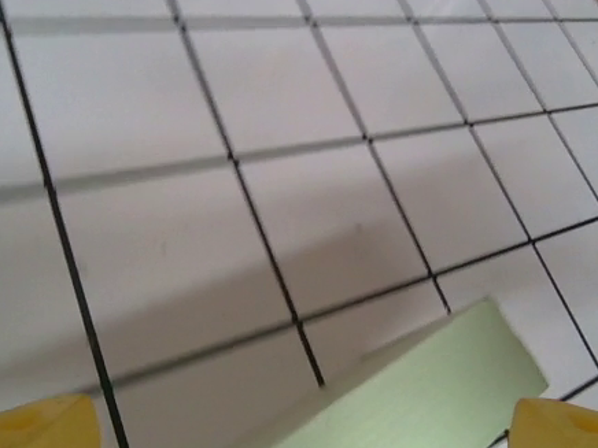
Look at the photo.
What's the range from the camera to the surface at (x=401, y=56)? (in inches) Depth: 16.4 inches.
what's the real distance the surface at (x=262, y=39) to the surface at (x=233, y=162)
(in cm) That's roughly 10.3 centimetres.
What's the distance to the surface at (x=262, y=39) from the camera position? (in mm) The depth is 366 millimetres.
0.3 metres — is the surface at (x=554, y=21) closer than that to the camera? no
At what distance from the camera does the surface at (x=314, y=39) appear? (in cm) It's roughly 38.7 centimetres from the lens.
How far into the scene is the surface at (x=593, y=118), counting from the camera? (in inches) 19.4 inches from the camera.
